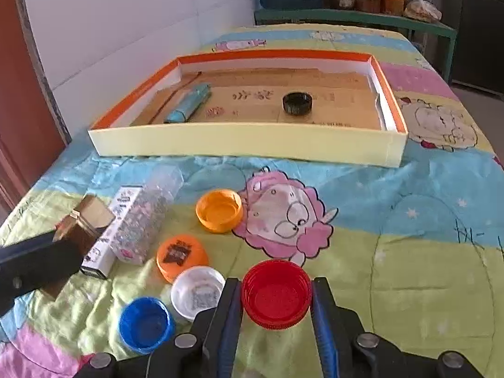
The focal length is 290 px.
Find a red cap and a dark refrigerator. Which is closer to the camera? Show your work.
Red cap: pixel (276, 289), depth ≈ 12.4 cm
Dark refrigerator: pixel (481, 47), depth ≈ 141.1 cm
Comparison: 12.4 < 141.1
Closer: red cap
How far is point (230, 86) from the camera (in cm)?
33.7
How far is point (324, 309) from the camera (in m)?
0.10
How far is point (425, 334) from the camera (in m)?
0.13
